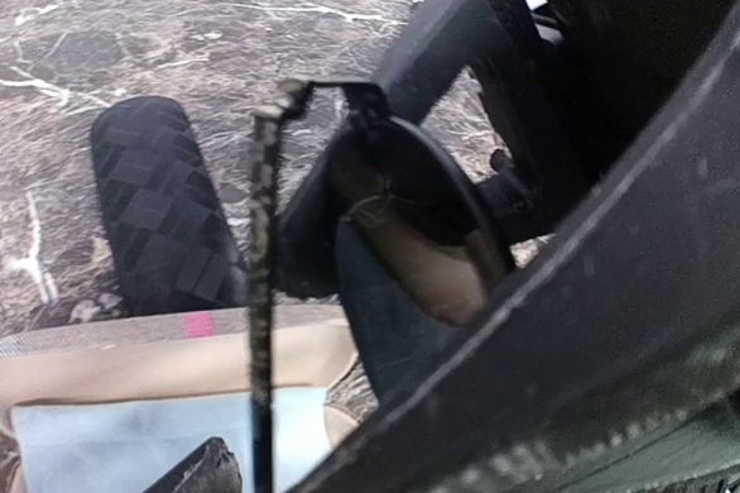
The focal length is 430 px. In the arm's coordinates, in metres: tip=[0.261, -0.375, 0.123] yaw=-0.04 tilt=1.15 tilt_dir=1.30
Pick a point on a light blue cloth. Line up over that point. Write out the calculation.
Light blue cloth: at (91, 456)
Going straight down, the gripper lands at: (292, 490)
Gap right in the image: about -0.089 m
Gap up in the image: about -0.005 m, ignoring height (the point only appears above the landing spot because of the viewpoint)
Image right, in the arm's axes = (cos(yaw), sin(yaw)) = (cos(-0.04), sin(-0.04)) = (0.999, -0.040)
Image up, in the arm's axes = (-sin(yaw), cos(yaw)) = (0.040, 0.999)
Move = gap right * image right + gap up * image up = -0.089 * (0.999, -0.040) + (-0.005) * (0.040, 0.999) = (-0.089, -0.001) m
Goal = tip + move = (0.261, -0.375) + (-0.089, -0.001) = (0.172, -0.376) m
Length of the move = sqrt((-0.089)^2 + (-0.001)^2) = 0.089 m
Lined up before the move (within 0.02 m)? 0.089 >= 0.02, so no
